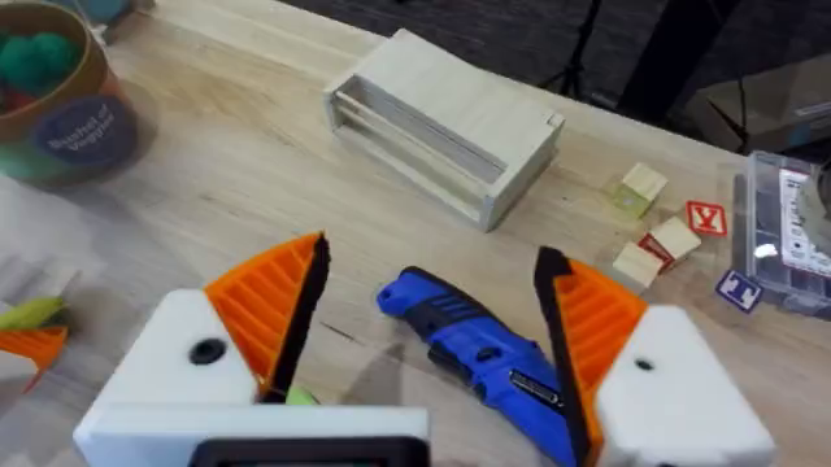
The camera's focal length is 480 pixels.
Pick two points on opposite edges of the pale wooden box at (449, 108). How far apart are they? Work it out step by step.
Real size ≈ 12.0 cm
Opposite edges: (405, 178), (475, 68)
Size in pixels = √((475 - 405)² + (178 - 68)²) = 130 px
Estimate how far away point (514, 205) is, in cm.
42.3
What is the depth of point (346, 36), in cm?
53.6
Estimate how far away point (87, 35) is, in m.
0.380
